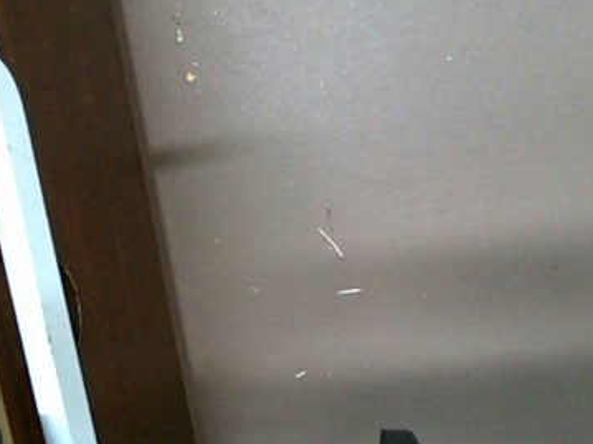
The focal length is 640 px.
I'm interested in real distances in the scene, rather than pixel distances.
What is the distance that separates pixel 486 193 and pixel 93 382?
6.99 inches

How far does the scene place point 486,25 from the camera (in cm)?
27.0

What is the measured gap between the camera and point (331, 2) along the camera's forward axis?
27.6 cm

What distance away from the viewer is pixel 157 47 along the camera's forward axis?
11.42 inches

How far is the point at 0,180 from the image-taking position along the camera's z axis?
0.145 meters

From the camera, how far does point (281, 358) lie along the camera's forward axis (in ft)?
1.011

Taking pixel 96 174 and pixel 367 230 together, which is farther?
pixel 367 230

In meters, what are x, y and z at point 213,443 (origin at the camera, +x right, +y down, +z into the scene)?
(-0.042, 0.111, 0.320)

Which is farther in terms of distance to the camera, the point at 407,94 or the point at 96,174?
the point at 407,94

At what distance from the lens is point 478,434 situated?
30.1 cm

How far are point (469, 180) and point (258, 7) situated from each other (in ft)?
0.391

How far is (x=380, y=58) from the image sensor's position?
0.278 meters

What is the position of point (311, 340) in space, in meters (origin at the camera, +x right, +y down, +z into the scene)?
(0.006, 0.056, 0.305)

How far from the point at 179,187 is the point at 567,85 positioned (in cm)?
17.3

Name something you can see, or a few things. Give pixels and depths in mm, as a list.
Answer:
- white U-shaped handle (15, 297): 149 mm

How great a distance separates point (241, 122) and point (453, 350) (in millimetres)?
140

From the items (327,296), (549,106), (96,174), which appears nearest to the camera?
(96,174)

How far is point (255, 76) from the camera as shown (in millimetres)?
286
